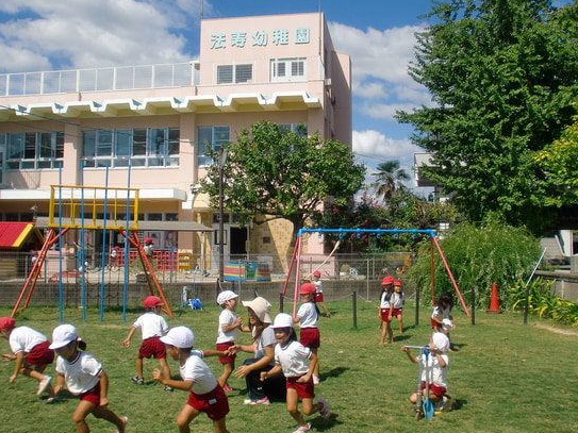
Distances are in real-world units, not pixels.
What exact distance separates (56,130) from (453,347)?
27458 millimetres

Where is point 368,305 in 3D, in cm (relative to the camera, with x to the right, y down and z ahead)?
(267, 299, 2062)

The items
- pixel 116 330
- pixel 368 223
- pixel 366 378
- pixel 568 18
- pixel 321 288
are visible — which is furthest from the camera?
pixel 368 223

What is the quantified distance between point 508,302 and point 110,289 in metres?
12.6

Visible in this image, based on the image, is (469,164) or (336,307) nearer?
(336,307)

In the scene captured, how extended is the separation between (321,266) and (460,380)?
12.7m

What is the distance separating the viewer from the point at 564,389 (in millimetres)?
8927

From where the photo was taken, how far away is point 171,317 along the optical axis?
17242 millimetres

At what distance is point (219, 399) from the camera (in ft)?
19.4

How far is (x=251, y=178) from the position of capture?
1021 inches

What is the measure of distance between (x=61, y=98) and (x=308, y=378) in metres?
30.2

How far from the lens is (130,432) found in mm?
6957

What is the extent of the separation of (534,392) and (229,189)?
61.5 feet

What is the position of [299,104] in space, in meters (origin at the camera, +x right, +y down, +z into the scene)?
(0.53, -5.64, 30.82)

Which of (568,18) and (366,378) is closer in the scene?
(366,378)

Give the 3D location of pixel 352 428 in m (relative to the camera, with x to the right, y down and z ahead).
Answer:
(0.74, 2.45, 7.15)

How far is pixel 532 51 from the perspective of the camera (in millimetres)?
22591

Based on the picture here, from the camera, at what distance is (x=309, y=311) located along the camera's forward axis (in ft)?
31.5

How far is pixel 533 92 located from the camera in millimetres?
23292

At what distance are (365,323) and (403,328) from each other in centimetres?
127

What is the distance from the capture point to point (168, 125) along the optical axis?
107 ft

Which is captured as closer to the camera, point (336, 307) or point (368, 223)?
point (336, 307)

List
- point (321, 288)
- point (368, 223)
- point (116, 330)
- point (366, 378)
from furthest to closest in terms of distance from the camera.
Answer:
1. point (368, 223)
2. point (321, 288)
3. point (116, 330)
4. point (366, 378)
